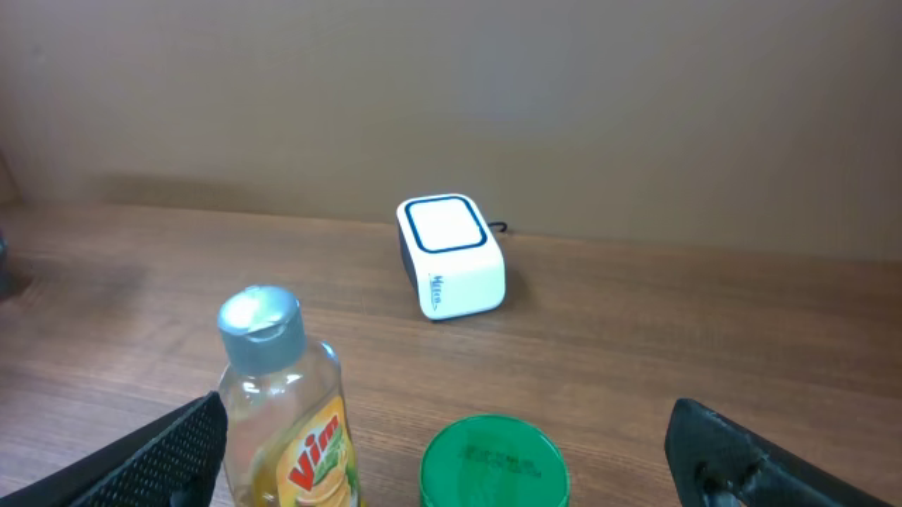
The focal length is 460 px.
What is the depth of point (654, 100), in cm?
52.3
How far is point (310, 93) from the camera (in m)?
0.630
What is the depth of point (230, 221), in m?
0.712
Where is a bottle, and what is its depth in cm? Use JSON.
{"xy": [289, 462], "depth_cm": 19.2}
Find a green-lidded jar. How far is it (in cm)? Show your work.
Location: (493, 465)
Opposite edges: (423, 461), (563, 461)
Size in pixels = 563 − 423 = 140 px
Actual size ≈ 6.3 cm
Depth = focal length × actual size ÷ size in pixels = 460 × 6.3 ÷ 140 = 20.7 cm
